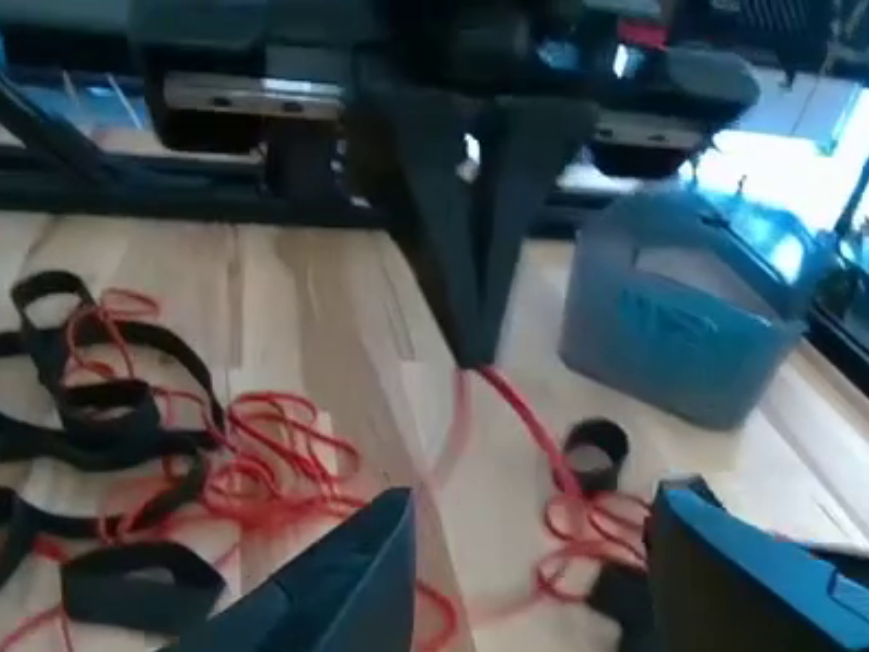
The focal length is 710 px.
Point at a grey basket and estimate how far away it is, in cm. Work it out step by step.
Position in the image: (686, 316)
Edges: (576, 254), (789, 350)
Size in pixels = sqrt((789 - 576)^2 + (350 - 254)^2) = 234 px
Real size ≈ 12.8 cm
Distance from the camera = focal length * real size / size in pixels = 710 * 12.8 / 234 = 38.8 cm
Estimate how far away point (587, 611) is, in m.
0.300
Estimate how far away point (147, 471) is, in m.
0.315
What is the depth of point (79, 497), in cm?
29.8
